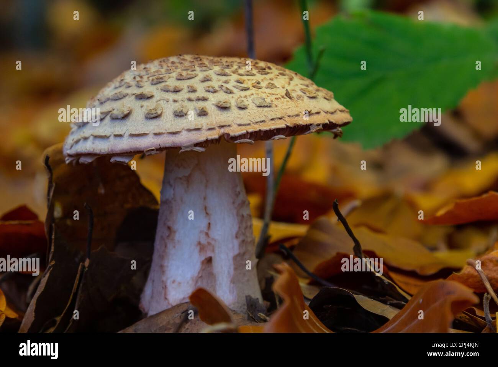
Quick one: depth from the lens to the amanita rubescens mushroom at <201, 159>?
about 28.3 centimeters
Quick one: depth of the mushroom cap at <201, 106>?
about 24.8 centimeters
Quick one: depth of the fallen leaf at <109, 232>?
about 31.1 centimeters
